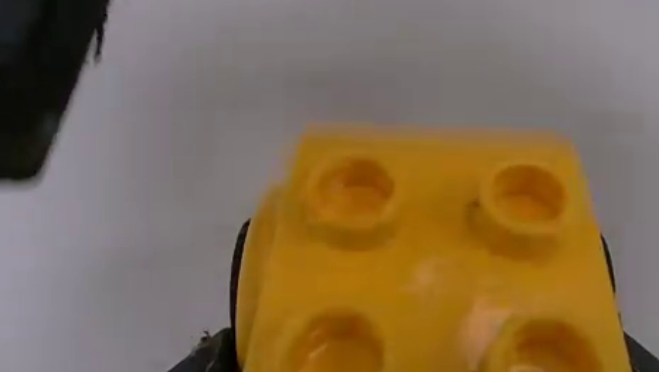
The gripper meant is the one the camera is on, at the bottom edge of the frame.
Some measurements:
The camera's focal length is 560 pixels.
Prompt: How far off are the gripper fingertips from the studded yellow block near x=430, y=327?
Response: roughly 3.0 cm

